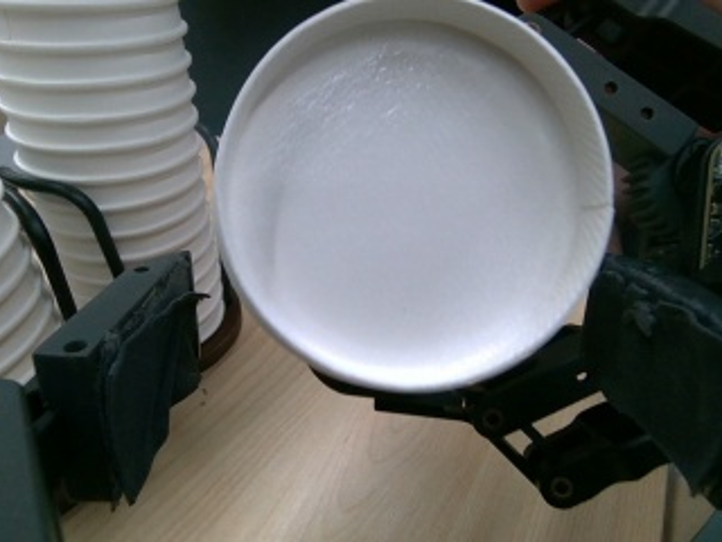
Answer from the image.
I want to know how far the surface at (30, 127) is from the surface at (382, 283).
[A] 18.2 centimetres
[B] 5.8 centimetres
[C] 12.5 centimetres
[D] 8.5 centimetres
A
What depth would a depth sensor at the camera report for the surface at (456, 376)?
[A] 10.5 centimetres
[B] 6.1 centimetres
A
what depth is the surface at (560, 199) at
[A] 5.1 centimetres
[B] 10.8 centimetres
B
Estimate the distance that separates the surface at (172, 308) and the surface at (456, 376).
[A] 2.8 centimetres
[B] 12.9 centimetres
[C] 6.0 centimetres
C
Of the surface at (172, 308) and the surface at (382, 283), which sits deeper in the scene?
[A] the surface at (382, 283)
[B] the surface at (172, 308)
A
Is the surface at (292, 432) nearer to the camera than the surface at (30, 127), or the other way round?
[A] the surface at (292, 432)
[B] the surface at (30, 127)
B
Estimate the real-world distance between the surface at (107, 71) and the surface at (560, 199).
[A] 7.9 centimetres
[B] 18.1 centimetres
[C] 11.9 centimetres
B
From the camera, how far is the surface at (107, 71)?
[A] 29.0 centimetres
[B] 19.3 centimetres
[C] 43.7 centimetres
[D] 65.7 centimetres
B
